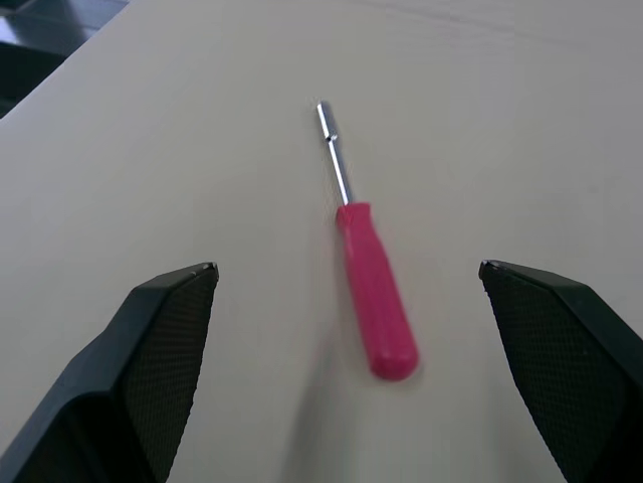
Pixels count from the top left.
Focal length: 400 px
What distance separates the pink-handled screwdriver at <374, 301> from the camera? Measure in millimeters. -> 165
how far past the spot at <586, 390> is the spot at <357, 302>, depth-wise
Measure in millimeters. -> 107
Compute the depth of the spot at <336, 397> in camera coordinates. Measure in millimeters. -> 157
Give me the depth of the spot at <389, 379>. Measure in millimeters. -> 155
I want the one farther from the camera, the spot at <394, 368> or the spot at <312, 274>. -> spot at <312, 274>
